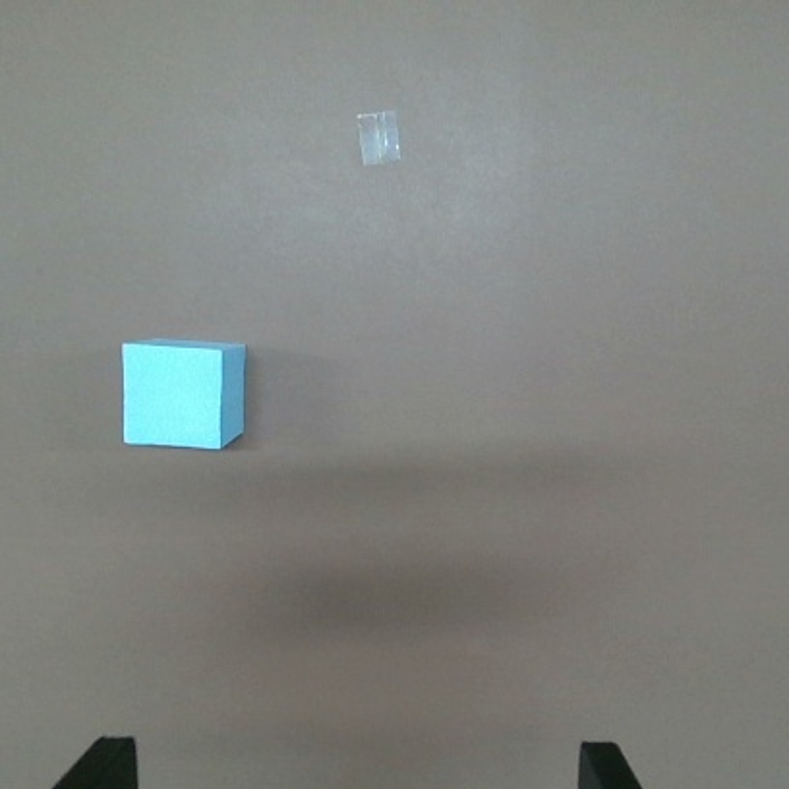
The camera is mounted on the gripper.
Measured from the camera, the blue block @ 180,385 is forty-five centimetres away.
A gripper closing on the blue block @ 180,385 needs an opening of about seven centimetres.
